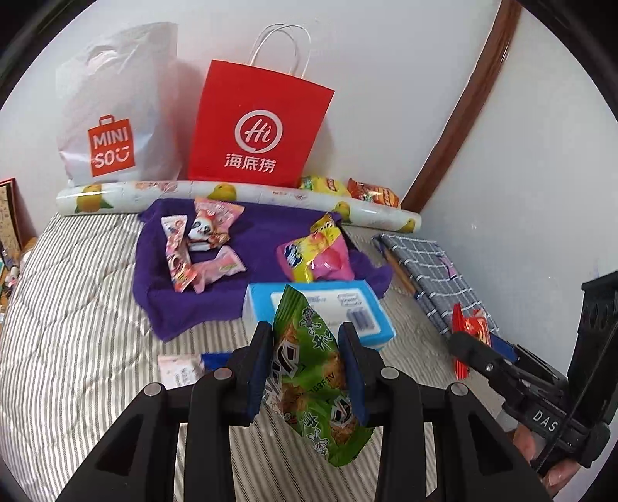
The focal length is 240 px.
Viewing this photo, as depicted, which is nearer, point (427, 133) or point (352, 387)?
point (352, 387)

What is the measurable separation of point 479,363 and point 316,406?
11.0 cm

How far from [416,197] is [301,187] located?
0.458 meters

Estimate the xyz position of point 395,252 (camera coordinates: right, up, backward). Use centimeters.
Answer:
(18.8, 3.3, -46.4)

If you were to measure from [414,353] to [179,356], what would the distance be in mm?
317

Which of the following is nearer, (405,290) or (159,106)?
(159,106)

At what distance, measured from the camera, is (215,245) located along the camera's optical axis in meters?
0.321

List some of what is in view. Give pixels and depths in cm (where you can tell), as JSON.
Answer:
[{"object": "white Miniso bag", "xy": [116, 112]}, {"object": "wrapped roll", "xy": [240, 193], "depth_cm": 38.8}, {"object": "blue box", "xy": [328, 305], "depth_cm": 25.2}, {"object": "purple cloth", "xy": [255, 236], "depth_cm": 39.4}, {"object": "yellow-pink packet", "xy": [321, 255], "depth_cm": 30.3}, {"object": "green snack packet", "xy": [313, 379], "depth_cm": 9.8}]

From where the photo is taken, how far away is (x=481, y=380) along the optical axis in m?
0.313

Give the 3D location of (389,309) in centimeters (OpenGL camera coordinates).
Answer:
(14.2, -6.9, -37.4)

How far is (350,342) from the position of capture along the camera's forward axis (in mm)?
96

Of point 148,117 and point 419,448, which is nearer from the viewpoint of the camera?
point 419,448

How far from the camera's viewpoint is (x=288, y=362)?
0.105 m

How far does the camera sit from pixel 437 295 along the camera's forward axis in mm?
392

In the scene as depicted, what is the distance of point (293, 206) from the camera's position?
0.444 meters

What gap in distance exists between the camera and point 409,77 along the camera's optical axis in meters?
0.425

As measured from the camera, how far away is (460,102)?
0.488m

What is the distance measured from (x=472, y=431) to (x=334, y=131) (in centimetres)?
61.4
